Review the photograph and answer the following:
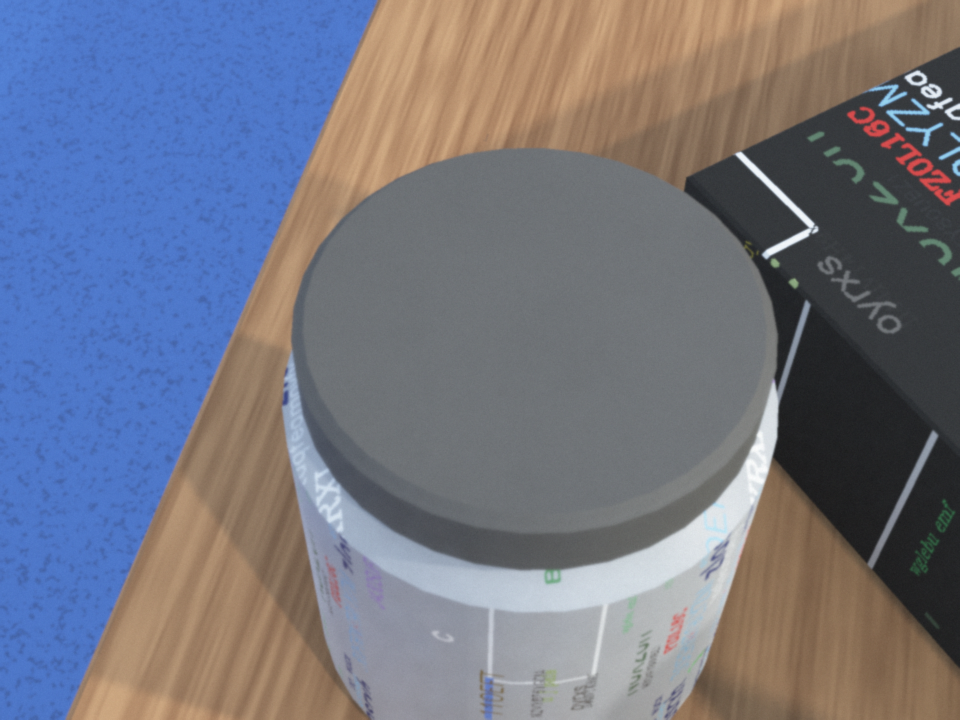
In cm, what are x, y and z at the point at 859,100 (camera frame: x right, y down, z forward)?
(8.4, -5.8, 30.8)

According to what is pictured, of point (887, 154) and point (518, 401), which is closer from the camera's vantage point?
point (518, 401)

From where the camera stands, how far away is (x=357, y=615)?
235 mm

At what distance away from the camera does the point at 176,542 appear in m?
0.303

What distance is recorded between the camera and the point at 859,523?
29.5cm

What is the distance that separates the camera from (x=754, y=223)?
0.286m

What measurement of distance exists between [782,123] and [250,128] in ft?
3.879

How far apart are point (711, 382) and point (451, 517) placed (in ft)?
0.146

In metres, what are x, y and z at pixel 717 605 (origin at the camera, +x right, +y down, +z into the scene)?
(0.042, 0.043, 0.244)

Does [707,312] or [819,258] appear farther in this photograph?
[819,258]

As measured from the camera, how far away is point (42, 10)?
1.613m

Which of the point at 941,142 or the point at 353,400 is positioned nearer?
the point at 353,400

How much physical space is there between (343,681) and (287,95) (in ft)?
4.321

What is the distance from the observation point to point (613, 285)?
0.717 ft

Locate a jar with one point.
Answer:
(528,437)

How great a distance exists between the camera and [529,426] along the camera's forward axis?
203 mm

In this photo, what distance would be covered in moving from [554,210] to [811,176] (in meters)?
0.089

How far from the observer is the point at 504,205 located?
228 millimetres
